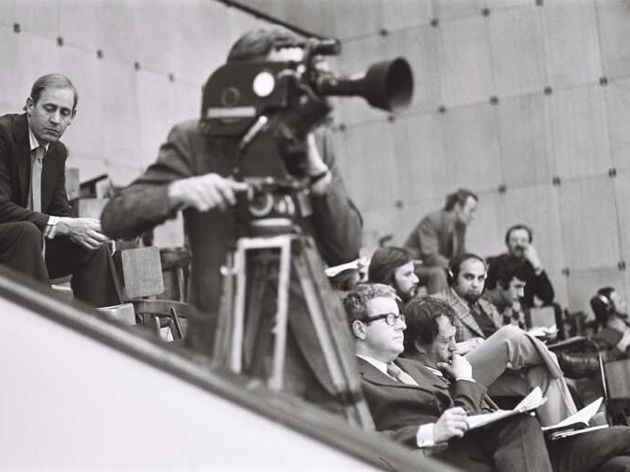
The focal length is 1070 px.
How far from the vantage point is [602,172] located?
330 inches

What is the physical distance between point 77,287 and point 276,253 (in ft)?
5.24

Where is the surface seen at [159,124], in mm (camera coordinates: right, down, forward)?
(-1133, -808, 7747)

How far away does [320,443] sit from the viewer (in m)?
2.01

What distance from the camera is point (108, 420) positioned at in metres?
2.16

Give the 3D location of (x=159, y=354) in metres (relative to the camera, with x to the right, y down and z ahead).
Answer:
(-0.31, 0.23, 2.09)

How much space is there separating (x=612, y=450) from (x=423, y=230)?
3.71 metres

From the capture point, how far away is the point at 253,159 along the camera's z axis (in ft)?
7.16

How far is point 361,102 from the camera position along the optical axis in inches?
369

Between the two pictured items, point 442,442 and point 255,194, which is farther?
point 442,442

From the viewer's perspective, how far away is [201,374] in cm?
205

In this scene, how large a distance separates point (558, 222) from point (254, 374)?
6696mm

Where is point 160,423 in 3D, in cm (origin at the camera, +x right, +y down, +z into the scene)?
(-31, 37, 212)

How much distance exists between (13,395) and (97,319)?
28cm

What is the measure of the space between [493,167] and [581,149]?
2.41ft

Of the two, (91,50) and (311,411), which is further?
(91,50)

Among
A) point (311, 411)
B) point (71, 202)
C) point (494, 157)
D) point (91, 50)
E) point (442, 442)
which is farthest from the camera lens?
point (494, 157)

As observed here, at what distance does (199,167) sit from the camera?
229 centimetres

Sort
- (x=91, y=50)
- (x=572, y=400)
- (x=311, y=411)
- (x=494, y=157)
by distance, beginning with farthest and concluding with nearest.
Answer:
(x=494, y=157) → (x=91, y=50) → (x=572, y=400) → (x=311, y=411)

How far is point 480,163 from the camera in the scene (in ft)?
29.0

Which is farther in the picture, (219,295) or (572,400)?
(572,400)

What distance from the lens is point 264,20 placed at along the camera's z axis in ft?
29.5

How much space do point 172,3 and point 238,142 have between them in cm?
599
